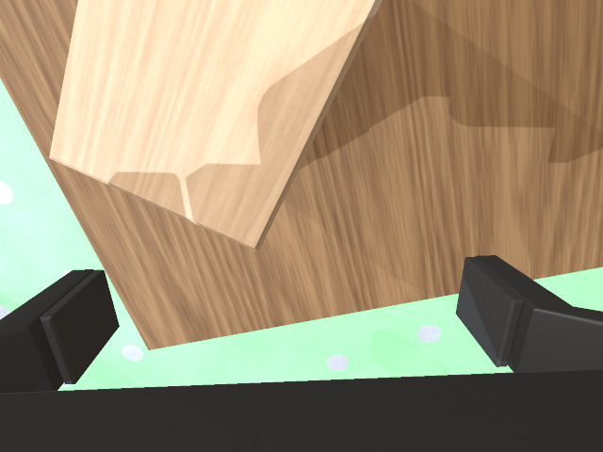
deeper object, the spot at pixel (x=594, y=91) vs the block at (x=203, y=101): The spot at pixel (x=594, y=91).
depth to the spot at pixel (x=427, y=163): 0.132 m.
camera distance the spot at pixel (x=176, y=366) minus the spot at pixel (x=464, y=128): 0.054 m.
